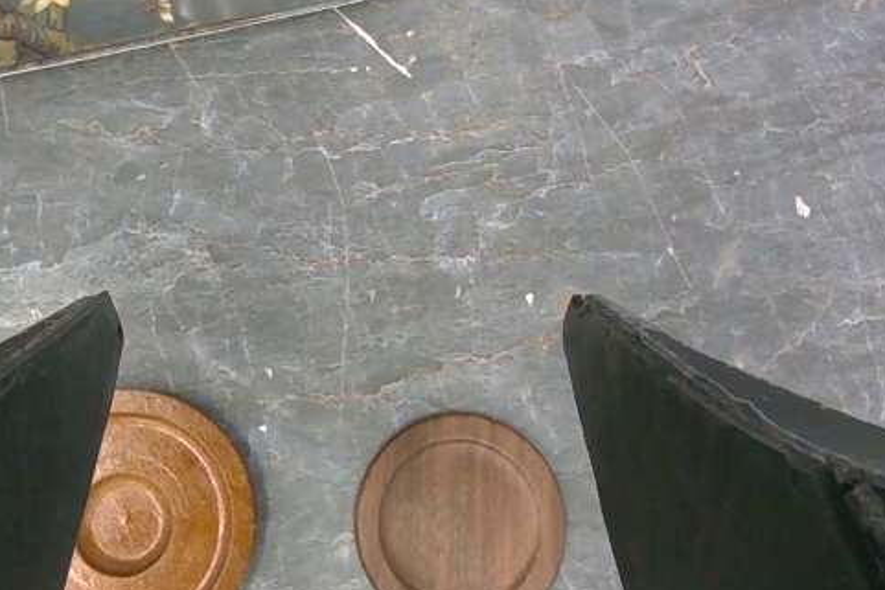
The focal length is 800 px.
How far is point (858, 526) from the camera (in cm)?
6.4
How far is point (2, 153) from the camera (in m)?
0.373
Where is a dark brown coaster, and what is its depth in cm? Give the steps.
Position in the image: (462, 526)
Edges: (356, 524), (565, 524)
Apparent size = 565 - 356 = 209 px
Real size ≈ 8.9 cm
Depth = focal length × real size / apparent size = 800 × 8.9 / 209 = 34.1 cm
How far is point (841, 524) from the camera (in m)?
0.067
